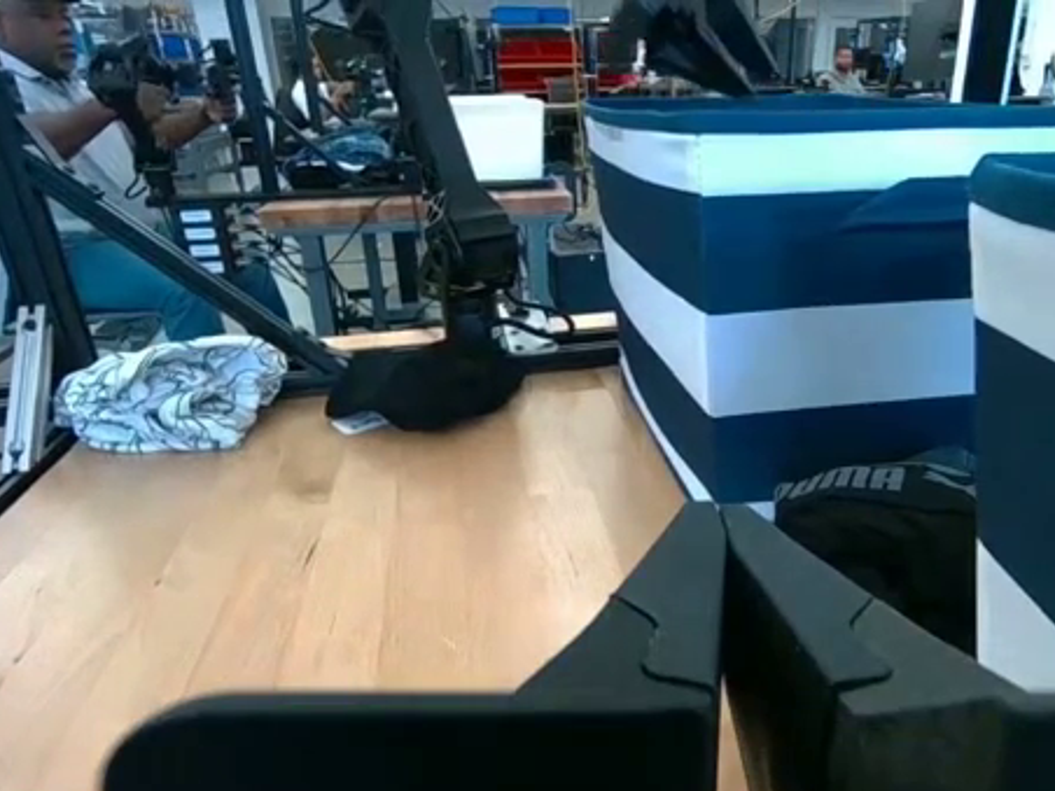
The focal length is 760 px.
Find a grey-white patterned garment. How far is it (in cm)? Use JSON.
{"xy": [171, 397], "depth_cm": 63.3}
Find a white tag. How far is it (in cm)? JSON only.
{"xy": [358, 423], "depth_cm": 67.3}
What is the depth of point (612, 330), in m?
0.85
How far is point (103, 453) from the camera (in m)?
0.64
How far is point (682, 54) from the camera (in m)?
0.52
